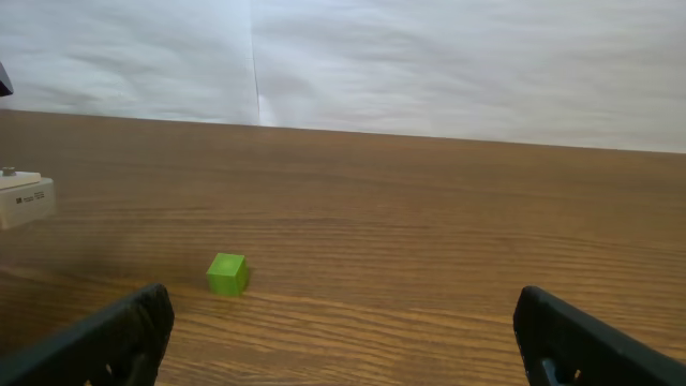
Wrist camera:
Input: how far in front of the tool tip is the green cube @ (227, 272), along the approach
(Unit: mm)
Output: 164mm
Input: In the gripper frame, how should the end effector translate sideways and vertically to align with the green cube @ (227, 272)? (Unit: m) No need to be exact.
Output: left 0.10m, then down 0.13m
